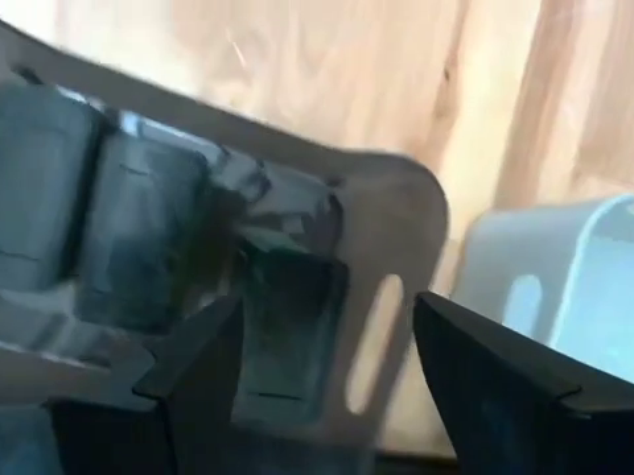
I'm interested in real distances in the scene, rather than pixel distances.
The point at (x=461, y=397) lies at a distance from the point at (x=495, y=182) of about 18.9 cm.
The estimated depth of the point at (x=293, y=123) from the camera is 21.5 cm.
Checking the point at (x=495, y=182) against the point at (x=585, y=405), the farther from the camera turns out to be the point at (x=495, y=182).
From the point at (x=138, y=58) to the point at (x=585, y=405) it is 20.9 cm.
Along the camera's viewing axis, the point at (x=461, y=397) is 8.4 cm out.
